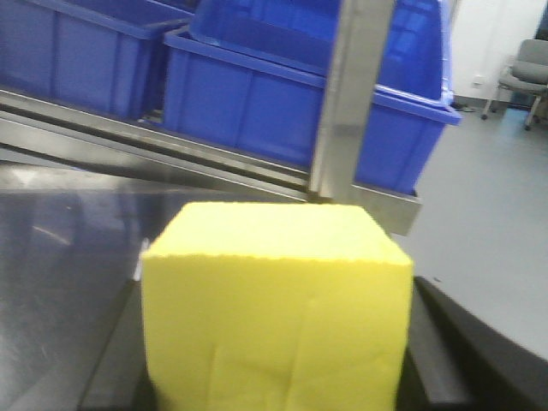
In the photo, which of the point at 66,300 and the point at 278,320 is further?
the point at 66,300

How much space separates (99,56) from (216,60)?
7.07 inches

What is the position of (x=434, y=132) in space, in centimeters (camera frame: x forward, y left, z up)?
(67.7, -25.7, 9.5)

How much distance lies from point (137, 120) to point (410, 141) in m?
0.452

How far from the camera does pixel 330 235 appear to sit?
87 millimetres

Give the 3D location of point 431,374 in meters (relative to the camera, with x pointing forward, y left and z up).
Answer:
(0.079, -0.029, -0.034)

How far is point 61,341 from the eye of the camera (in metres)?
0.360

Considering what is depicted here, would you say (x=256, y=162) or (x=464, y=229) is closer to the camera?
(x=256, y=162)

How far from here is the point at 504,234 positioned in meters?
2.394

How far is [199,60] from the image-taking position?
658 mm

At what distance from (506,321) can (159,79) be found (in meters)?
1.675

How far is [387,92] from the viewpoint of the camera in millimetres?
649

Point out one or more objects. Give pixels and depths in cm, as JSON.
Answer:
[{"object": "yellow foam block", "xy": [274, 318], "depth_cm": 8.0}]

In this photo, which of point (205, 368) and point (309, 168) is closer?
point (205, 368)

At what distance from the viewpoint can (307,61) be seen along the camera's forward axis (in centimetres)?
91.9

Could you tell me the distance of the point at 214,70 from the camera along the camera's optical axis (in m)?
0.664

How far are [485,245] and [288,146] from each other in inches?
76.12

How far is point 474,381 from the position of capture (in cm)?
7.6
